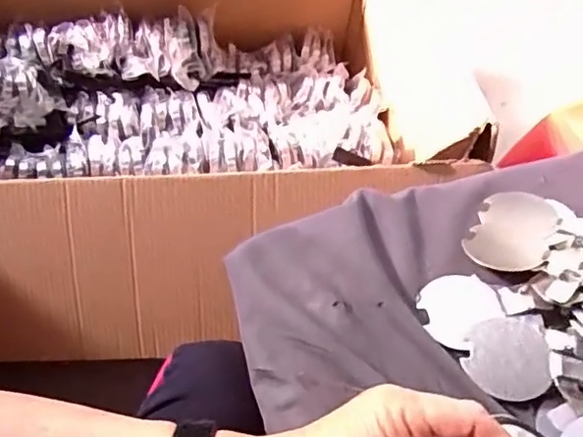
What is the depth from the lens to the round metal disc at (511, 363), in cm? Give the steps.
Edges: (460, 359), (549, 359)
True size parallel to the image plane ≈ 5.8 cm
Size in the image = 549 − 460 = 89 px
Focal length ≈ 590 px
Depth = focal length × true size ÷ size in the image = 590 × 5.8 ÷ 89 = 38.4 cm
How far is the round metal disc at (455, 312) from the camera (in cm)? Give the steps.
Edges: (430, 336), (486, 283)
True size parallel to the image plane ≈ 5.4 cm
Size in the image = √((486 − 430)² + (336 − 283)²) = 77 px
Depth = focal length × true size ÷ size in the image = 590 × 5.4 ÷ 77 = 41.4 cm
